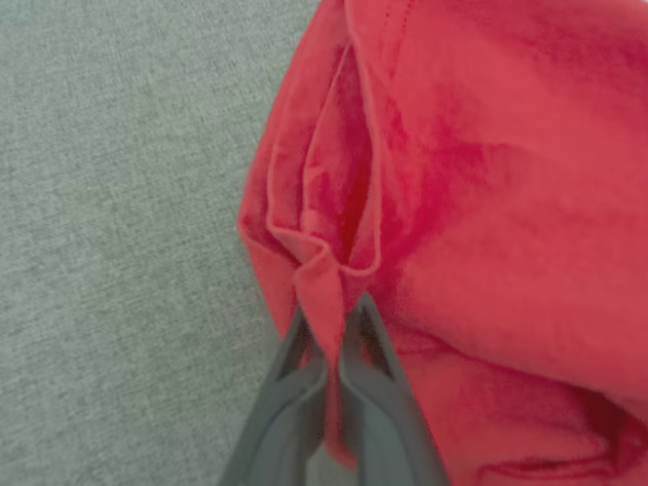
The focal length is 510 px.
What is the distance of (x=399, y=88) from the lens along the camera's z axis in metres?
0.130

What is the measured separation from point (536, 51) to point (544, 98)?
1.4 centimetres

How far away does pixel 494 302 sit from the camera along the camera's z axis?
104 millimetres

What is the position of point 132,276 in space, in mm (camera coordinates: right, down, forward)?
(-46, 8, 120)

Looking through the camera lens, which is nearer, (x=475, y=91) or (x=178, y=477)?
(x=178, y=477)

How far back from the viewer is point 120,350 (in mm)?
113

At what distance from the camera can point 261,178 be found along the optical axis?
124mm

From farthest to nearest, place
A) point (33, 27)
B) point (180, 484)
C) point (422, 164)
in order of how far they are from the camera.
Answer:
point (33, 27)
point (422, 164)
point (180, 484)

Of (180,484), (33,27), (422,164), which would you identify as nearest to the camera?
(180,484)

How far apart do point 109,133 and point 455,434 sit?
0.116 metres

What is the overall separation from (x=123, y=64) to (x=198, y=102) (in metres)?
0.030

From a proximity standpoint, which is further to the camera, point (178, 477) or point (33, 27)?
point (33, 27)

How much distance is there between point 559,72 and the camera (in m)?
0.132

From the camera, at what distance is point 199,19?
0.157 m

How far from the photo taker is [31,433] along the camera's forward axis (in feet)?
0.352

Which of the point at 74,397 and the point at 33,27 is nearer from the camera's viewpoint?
the point at 74,397

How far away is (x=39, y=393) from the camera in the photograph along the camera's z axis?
11.1cm

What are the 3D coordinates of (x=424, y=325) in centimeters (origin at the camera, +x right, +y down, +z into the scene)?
(2.1, 1.7, 10.5)

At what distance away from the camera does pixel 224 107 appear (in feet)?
0.459

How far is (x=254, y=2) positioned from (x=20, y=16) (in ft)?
0.258

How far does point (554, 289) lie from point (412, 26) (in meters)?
0.078

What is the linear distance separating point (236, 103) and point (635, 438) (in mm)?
124

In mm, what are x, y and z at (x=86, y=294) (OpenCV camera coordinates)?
(-56, 12, 119)
